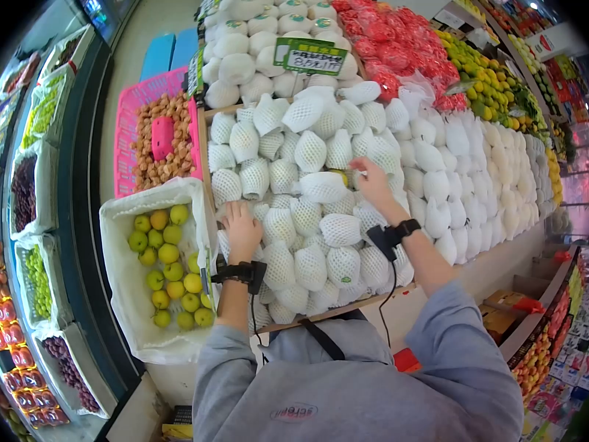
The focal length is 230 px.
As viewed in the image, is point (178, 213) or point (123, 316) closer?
point (123, 316)

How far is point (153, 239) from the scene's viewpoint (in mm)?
601

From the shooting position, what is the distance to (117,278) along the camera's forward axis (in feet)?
1.453

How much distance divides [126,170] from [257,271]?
541mm

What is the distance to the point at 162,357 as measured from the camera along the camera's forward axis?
1.435 feet

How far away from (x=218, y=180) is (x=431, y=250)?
486mm

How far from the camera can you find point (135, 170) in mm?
577

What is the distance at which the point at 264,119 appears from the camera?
1.654 feet

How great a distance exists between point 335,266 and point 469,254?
569 mm

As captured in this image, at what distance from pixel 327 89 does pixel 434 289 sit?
20.28 inches

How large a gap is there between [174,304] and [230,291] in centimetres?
43.4

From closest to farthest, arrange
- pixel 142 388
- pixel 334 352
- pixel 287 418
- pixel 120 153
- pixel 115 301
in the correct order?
pixel 287 418
pixel 334 352
pixel 115 301
pixel 120 153
pixel 142 388

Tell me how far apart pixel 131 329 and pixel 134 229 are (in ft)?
1.017

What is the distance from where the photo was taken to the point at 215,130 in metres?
0.538

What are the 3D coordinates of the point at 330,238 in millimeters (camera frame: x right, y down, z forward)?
(79, 38, 496)

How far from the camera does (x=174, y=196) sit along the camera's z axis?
502 mm

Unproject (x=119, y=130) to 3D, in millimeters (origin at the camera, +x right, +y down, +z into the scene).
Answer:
(-532, -289, 495)

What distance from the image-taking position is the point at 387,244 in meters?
0.373

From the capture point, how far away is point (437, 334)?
0.260 metres

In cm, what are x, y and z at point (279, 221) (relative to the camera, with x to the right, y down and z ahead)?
(-3.5, 0.1, 51.5)

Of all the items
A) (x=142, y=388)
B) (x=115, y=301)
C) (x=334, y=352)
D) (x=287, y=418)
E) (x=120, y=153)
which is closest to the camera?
(x=287, y=418)

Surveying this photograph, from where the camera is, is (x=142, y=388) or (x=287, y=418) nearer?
(x=287, y=418)

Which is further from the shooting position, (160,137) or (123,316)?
(160,137)
